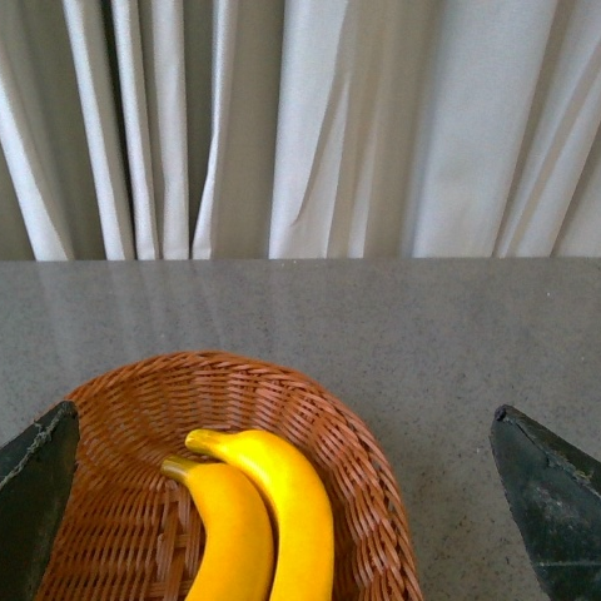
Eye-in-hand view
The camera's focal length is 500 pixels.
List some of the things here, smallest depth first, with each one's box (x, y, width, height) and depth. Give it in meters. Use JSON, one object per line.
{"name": "yellow banana", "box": [162, 456, 112, 145], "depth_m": 0.256}
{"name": "yellow banana", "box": [185, 429, 149, 172], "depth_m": 0.289}
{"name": "brown wicker basket", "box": [38, 352, 384, 249], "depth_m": 0.320}

